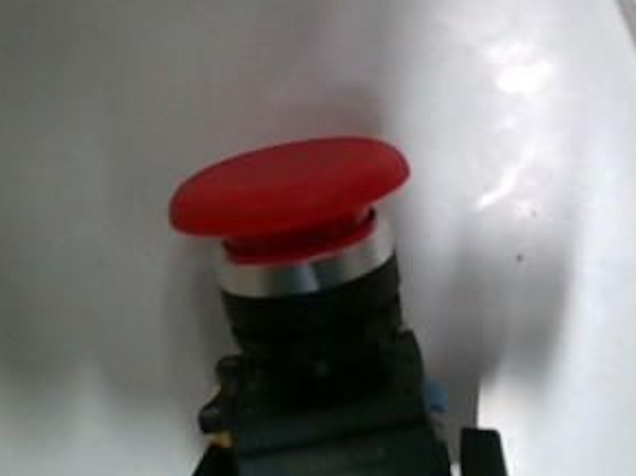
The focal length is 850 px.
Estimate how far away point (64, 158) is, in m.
0.153
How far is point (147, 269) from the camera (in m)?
0.158
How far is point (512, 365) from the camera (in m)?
0.168
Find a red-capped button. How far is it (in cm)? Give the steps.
Position in the image: (285, 201)
Edges: (174, 224), (405, 178)
Size in the image = sqrt((405 - 174)**2 + (224 - 178)**2) = 236 px
Actual size ~ 3.8 cm
Depth = focal length * actual size / size in the image = 850 * 3.8 / 236 = 13.7 cm
